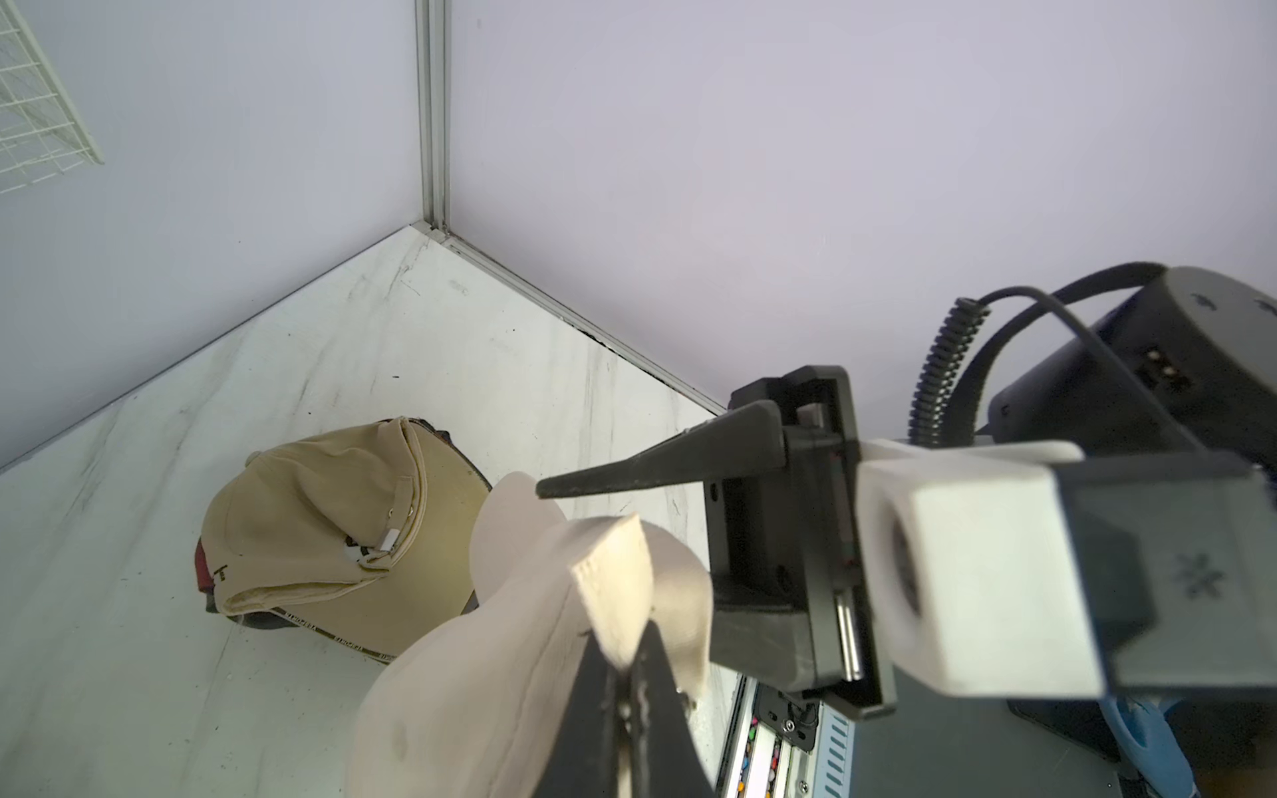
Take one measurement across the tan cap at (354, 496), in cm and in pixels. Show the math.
Real span ≈ 18.4 cm
Edge pixels: (316, 630), (376, 423)
Span in pixels = √((376 − 316)² + (630 − 423)²) = 216 px
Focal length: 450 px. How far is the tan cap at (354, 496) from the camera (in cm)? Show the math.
Depth = focal length × real span / span in pixels = 450 × 18.4 / 216 = 38.3 cm
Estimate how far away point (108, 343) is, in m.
0.449
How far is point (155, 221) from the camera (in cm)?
43.1
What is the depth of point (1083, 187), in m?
0.435
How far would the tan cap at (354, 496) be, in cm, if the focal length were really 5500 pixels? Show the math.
Depth = focal length × real span / span in pixels = 5500 × 18.4 / 216 = 468.5 cm
